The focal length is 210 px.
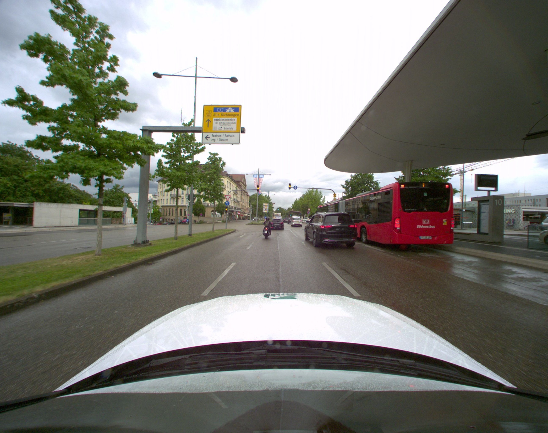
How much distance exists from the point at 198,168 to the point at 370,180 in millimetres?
37871

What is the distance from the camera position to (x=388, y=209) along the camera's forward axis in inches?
367

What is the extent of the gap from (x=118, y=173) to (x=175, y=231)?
702 centimetres

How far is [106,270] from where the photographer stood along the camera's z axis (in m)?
5.44

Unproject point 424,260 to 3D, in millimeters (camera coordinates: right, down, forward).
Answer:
(5049, 1526, 7081)

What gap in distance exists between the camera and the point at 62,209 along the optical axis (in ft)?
90.9

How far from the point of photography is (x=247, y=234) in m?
18.7

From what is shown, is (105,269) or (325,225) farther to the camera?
(325,225)

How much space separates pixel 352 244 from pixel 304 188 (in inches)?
811

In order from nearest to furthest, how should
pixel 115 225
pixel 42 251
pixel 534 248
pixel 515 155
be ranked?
1. pixel 534 248
2. pixel 42 251
3. pixel 515 155
4. pixel 115 225

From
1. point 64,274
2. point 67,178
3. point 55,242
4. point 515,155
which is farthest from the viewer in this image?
point 515,155

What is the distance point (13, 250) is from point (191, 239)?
344 inches

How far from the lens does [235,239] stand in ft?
48.8

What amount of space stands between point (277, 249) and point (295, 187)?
20979 millimetres

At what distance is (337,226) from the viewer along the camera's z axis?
9.46 m

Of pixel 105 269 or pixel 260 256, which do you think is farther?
pixel 260 256

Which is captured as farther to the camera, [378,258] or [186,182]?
[186,182]

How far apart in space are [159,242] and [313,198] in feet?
214

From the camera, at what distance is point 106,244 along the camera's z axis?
1337 centimetres

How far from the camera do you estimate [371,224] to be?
11.0m

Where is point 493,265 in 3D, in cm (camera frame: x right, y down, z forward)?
(640, 148, 610)

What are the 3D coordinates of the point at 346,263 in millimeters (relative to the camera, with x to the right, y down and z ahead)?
(2228, 1558, 6641)

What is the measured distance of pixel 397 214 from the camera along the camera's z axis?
8743mm
